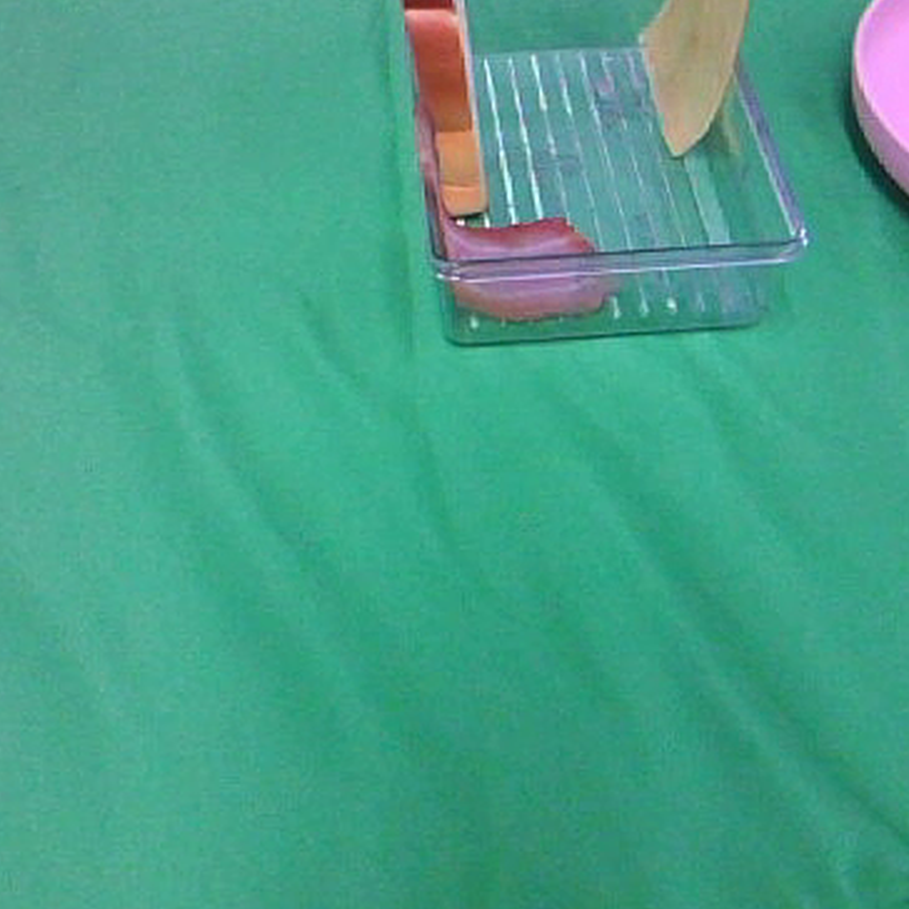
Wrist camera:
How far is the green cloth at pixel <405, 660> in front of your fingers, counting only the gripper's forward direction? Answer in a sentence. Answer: Ignoring sideways offset, the green cloth at pixel <405, 660> is ahead of the fingertips along the tool axis by 21.8 cm.
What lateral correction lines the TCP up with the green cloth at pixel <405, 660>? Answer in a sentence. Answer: Lining my fingers up with the green cloth at pixel <405, 660> takes a sideways move of 1.2 cm left.
